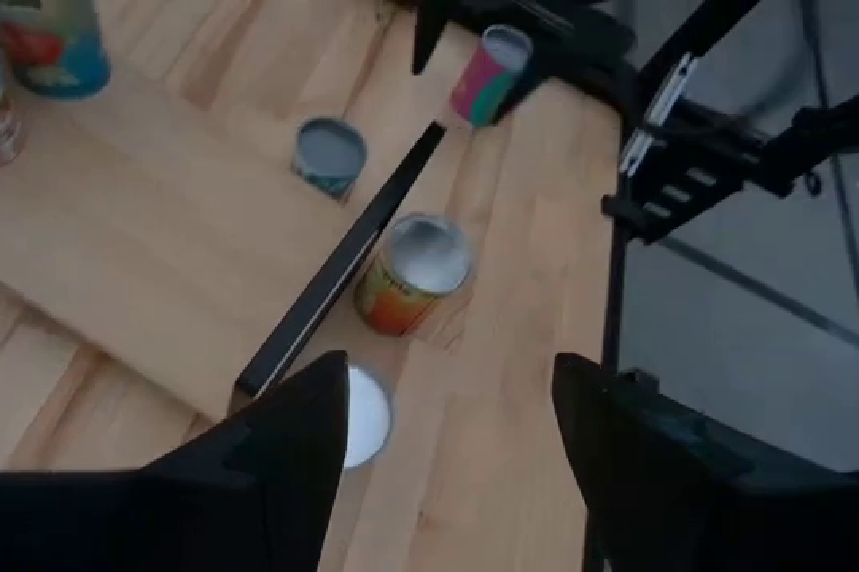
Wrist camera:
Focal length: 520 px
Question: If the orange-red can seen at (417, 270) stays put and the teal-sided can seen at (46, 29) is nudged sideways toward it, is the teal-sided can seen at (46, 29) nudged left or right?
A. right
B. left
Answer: A. right

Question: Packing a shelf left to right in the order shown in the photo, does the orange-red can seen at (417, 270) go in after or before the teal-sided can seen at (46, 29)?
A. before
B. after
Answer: B. after

